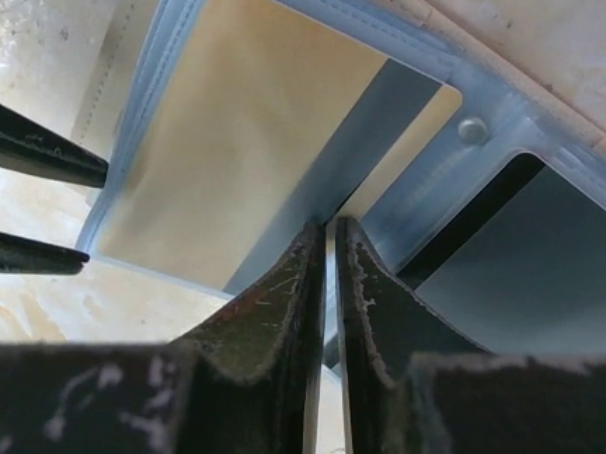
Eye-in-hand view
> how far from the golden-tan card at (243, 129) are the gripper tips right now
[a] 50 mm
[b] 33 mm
b
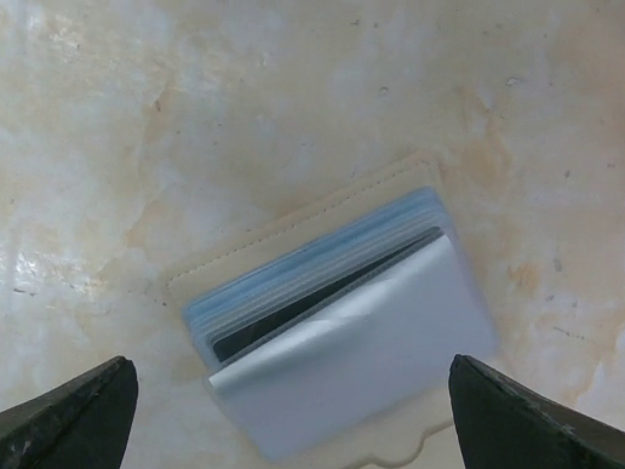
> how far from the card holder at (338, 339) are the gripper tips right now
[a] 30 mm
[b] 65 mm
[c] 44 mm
a
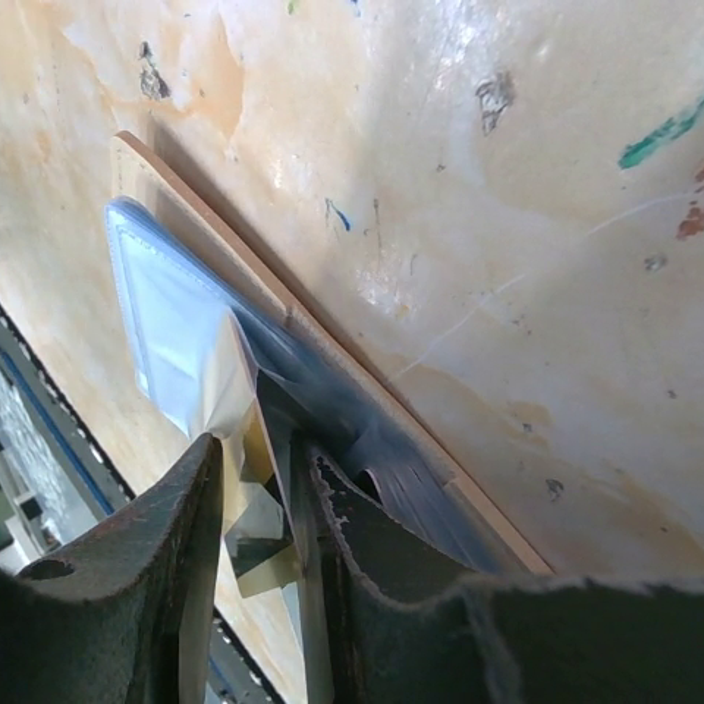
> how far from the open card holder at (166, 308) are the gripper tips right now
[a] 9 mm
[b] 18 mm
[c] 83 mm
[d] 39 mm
d
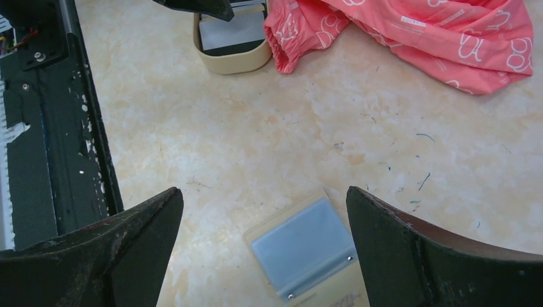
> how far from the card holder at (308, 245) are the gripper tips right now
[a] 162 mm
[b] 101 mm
a
